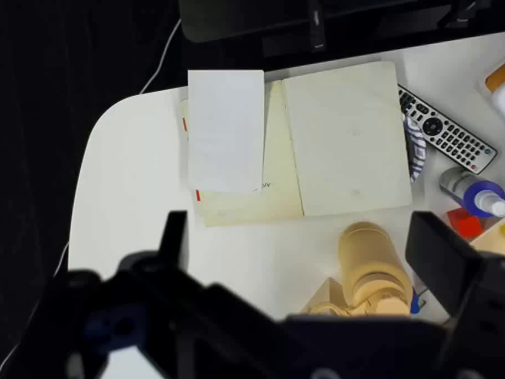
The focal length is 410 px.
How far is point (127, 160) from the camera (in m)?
0.79
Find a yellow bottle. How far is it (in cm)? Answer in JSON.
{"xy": [367, 256], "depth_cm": 58.0}
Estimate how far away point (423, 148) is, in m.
0.65
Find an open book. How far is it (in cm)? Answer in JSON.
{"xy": [351, 139], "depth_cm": 67.4}
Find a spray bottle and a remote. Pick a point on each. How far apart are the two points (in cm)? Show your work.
Spray bottle: pixel (474, 190), depth ≈ 56.2 cm
Remote: pixel (446, 129), depth ≈ 65.5 cm
Offset across the image ≈ 9.7 cm
Depth offset = 65.5 - 56.2 = 9.3 cm
Distance = √(offset across the image² + depth offset²) = √(9.7² + 9.3²) = 13.4 cm
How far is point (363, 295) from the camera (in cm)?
52.0
